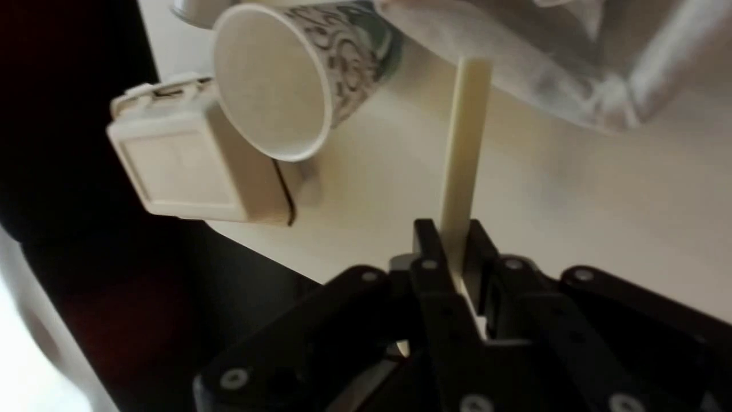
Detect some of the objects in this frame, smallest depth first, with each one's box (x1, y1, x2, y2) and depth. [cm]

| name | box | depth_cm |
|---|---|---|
| clear plastic bag | [376, 0, 732, 132] | 18.1 |
| white cup | [213, 2, 401, 161] | 28.7 |
| beige plastic box | [108, 74, 294, 225] | 40.3 |

